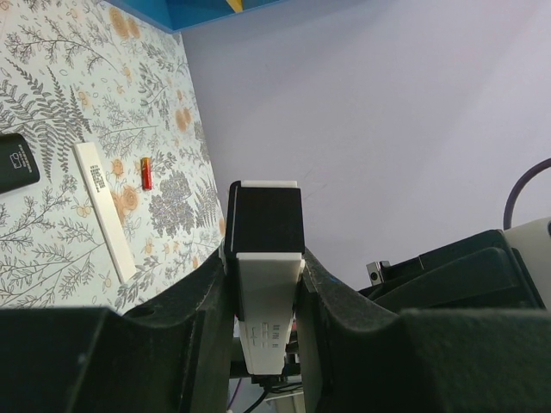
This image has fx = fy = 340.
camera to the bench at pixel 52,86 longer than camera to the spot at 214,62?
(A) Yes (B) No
B
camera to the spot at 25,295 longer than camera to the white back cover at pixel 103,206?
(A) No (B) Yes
A
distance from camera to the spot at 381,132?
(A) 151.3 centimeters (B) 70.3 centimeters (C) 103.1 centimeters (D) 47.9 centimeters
B
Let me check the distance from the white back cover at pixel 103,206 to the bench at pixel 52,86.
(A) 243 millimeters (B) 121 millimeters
B
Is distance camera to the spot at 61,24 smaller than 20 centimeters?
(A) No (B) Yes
A
